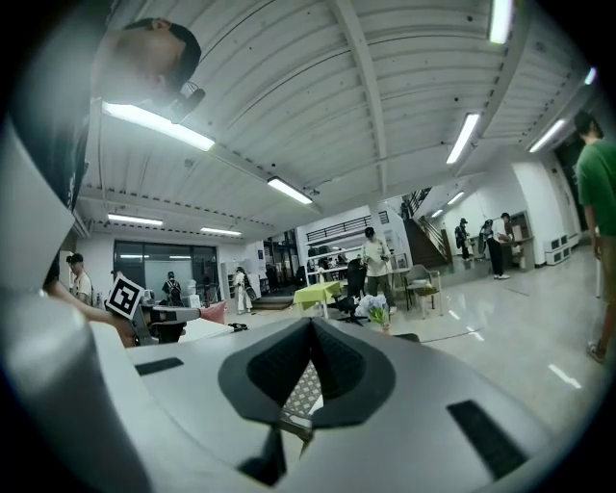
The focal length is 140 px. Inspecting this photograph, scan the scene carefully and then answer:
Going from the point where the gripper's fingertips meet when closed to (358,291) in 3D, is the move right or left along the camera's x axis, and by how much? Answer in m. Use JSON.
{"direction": "right", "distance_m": 0.737}

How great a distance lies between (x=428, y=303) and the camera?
2.233 meters

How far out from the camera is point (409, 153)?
2.105 metres

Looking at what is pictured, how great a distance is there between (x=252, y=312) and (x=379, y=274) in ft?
12.783

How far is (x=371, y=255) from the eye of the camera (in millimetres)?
2510

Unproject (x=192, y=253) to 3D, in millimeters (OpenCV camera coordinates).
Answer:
(-4168, 215, 4307)

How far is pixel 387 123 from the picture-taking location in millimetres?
1548

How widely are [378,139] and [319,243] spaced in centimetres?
292.3

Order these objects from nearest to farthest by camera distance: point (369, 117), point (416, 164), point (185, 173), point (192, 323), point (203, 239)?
point (192, 323)
point (369, 117)
point (185, 173)
point (416, 164)
point (203, 239)

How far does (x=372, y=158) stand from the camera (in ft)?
7.651

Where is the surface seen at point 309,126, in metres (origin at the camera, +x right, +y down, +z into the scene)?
(-0.023, -1.563, 1.561)

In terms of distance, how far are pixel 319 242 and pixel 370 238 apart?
1723 mm

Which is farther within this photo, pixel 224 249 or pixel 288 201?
pixel 224 249

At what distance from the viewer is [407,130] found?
64.39 inches

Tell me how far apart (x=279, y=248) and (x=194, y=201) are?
3300 millimetres

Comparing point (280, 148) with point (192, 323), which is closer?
point (192, 323)

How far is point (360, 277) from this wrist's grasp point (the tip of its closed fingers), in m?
2.230

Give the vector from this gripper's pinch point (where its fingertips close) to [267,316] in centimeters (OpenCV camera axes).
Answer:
(-119.8, 182.5, 356.5)

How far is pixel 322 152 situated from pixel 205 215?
301.4 cm

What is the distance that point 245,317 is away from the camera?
3767 millimetres

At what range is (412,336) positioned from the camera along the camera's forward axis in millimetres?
629

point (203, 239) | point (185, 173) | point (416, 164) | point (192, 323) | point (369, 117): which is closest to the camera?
point (192, 323)

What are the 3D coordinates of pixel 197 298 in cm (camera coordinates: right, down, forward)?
(-346.2, 156.9, 365.0)

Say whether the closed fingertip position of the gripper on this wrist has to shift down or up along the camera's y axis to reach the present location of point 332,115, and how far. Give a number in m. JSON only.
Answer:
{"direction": "up", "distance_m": 1.691}

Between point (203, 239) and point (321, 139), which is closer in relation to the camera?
point (321, 139)

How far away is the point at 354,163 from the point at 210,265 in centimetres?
559.0

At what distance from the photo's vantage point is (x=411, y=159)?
7.711 feet
